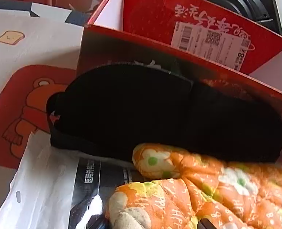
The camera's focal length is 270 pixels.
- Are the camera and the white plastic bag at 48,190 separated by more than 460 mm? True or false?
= false
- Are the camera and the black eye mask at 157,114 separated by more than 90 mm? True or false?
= true
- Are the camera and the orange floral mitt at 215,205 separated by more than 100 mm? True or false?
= true
